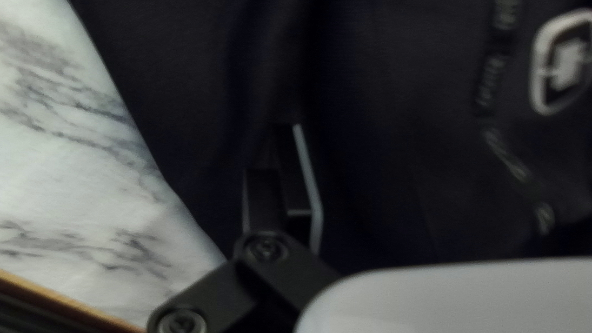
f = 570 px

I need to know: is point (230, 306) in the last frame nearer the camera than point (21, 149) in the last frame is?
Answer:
Yes
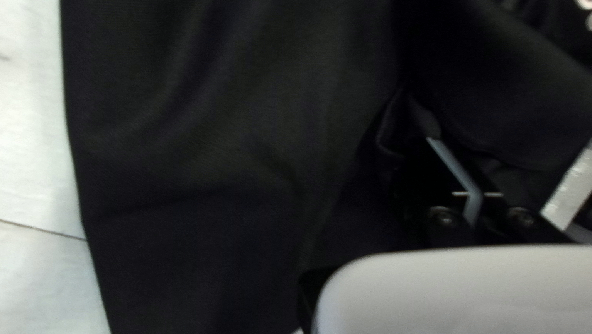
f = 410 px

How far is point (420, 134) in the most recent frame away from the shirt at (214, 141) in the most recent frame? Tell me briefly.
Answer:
Somewhere around 0.088 m.
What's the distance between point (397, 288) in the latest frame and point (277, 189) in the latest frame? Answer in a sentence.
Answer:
My estimate is 0.091 m.
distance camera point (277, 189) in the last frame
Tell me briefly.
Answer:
Somewhere near 0.161 m.
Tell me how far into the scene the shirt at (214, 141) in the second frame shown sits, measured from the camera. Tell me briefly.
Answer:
Close to 0.137 m.
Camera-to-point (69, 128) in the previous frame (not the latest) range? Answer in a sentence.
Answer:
Point (69, 128) in the previous frame (not the latest) sits about 0.211 m away.
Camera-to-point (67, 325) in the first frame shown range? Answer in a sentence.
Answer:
The depth is 0.272 m.
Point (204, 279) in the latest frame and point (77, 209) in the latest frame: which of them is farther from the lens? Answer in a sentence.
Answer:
I think point (204, 279) in the latest frame.
